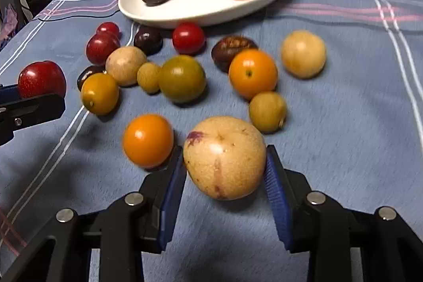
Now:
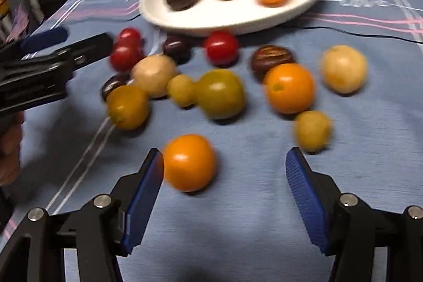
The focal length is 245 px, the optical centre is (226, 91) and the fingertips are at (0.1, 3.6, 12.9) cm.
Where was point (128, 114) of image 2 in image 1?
[98, 99]
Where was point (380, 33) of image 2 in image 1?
[348, 21]
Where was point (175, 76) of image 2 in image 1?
[143, 64]
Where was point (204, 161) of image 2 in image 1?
[161, 139]
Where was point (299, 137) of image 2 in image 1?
[251, 117]
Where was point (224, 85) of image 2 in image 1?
[183, 70]
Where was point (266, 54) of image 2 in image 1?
[230, 43]
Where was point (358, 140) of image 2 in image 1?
[316, 122]
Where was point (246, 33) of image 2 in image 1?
[214, 24]
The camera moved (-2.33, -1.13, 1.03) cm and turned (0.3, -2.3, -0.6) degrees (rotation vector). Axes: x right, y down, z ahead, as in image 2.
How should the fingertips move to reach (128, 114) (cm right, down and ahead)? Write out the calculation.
Same point in image 1: (98, 99)
Lens distortion: too large to triangulate
Depth by eye ~ 18.2 cm
Right of the camera ~ -7.8 cm
Down from the camera ~ 1.8 cm
From the fingertips = (right, down, depth) - fingertips = (-7.8, 1.8, 18.2) - (0.1, 3.6, 12.9) = (-7.9, -1.8, 5.3) cm
Would the fingertips close on that exact spot? no
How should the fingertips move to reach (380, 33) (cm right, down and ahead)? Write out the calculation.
Same point in image 1: (348, 21)
Lens distortion: too large to triangulate
Depth by eye ~ 22.0 cm
Right of the camera ~ 16.6 cm
Down from the camera ~ -6.2 cm
From the fingertips = (right, down, depth) - fingertips = (16.6, -6.2, 22.0) - (0.1, 3.6, 12.9) = (16.5, -9.8, 9.1) cm
Would the fingertips close on that exact spot? no
